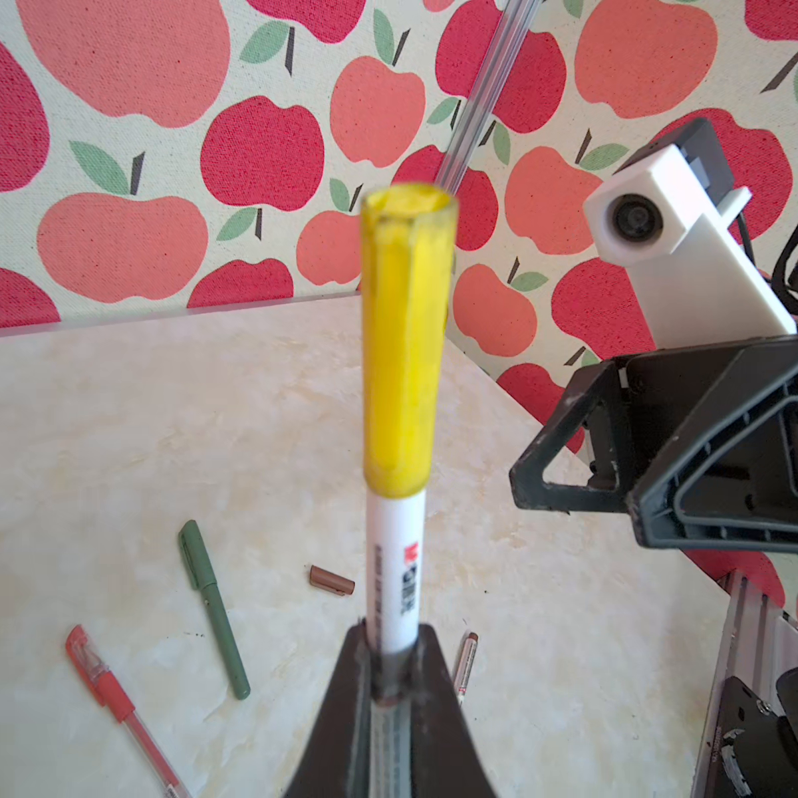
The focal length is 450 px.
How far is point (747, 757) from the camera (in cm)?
40.4
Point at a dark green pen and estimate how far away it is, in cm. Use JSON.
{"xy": [191, 538], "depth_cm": 37.2}
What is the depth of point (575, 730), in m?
0.394
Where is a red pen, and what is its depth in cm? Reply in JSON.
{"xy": [94, 671], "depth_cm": 29.1}
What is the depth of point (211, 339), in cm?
58.1
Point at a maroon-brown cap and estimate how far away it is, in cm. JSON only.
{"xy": [324, 580], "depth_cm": 39.5}
